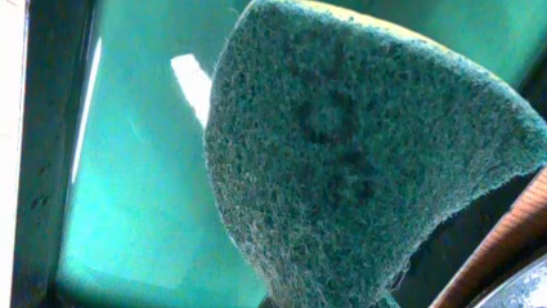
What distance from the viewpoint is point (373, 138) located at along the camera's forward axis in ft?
0.22

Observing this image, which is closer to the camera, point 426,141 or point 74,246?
point 426,141

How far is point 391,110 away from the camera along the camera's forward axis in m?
0.07

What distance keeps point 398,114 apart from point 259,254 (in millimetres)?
35

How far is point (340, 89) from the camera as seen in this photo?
67mm

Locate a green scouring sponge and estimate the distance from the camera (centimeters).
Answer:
[354,160], 6.7 centimeters

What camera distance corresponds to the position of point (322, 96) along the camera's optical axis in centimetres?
6.8

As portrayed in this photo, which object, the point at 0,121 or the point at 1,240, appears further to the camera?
the point at 1,240

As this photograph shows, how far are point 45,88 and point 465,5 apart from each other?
0.538 ft

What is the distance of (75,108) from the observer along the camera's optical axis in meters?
0.19

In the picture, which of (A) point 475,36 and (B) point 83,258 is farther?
(B) point 83,258

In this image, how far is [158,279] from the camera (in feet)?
0.81

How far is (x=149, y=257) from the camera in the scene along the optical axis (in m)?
0.24

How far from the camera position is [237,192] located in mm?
78

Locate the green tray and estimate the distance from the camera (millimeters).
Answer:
(135, 173), 210 millimeters

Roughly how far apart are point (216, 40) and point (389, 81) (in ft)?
0.40

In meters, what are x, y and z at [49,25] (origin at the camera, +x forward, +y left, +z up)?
(0.149, 0.075, 0.044)

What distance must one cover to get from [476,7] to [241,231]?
141 millimetres

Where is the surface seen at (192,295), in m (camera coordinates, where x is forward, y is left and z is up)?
(0.254, 0.047, -0.084)
